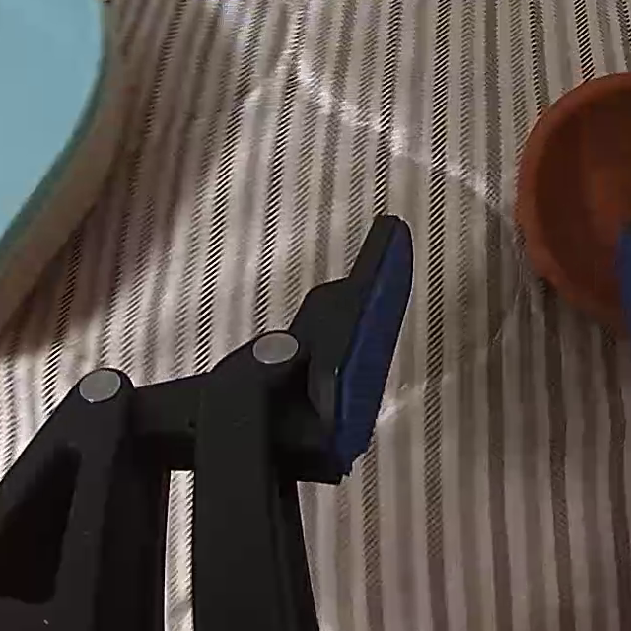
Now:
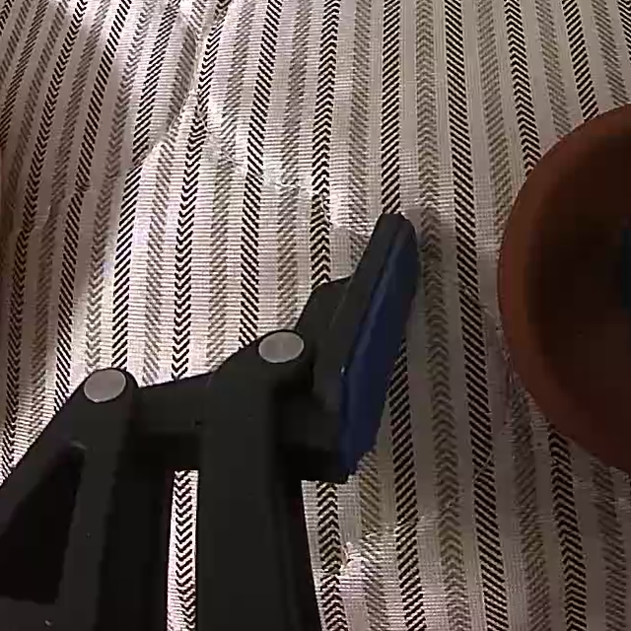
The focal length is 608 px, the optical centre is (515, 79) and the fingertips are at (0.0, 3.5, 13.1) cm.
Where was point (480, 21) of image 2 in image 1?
[511, 16]
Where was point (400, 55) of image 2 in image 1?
[448, 37]
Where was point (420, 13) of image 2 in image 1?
[464, 6]
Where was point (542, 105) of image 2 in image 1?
[555, 82]
